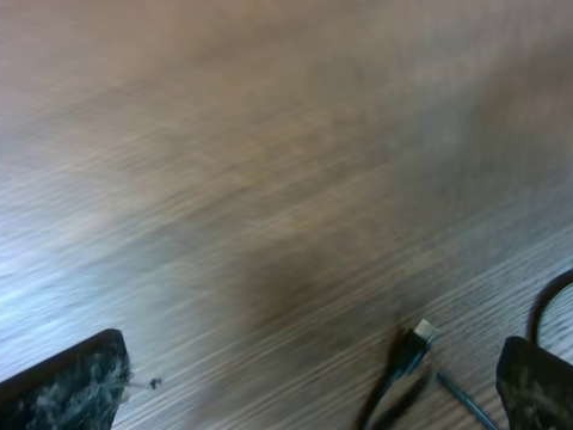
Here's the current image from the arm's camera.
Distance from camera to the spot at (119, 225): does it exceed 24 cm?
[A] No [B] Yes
[A]

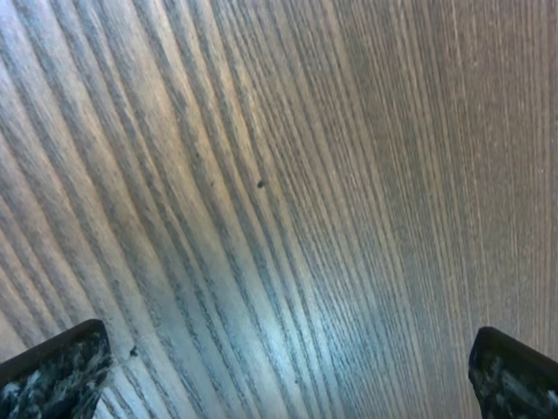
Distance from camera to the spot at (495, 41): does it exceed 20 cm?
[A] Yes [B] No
[B]

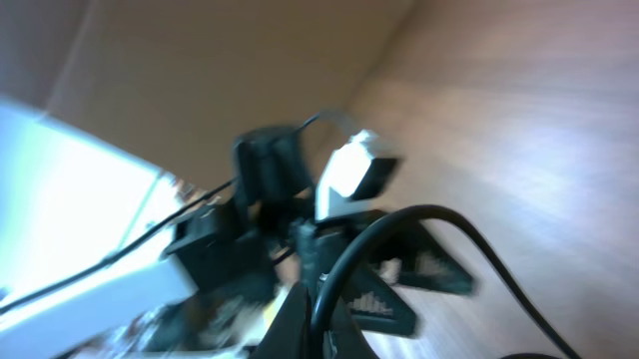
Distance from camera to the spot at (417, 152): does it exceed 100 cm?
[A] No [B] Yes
[A]

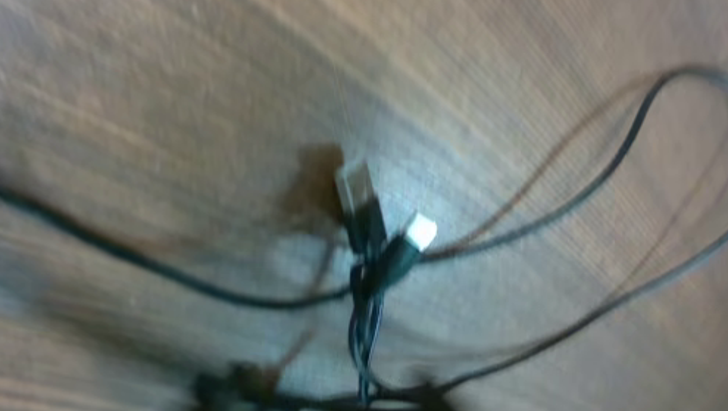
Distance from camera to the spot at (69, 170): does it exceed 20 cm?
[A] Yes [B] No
[B]

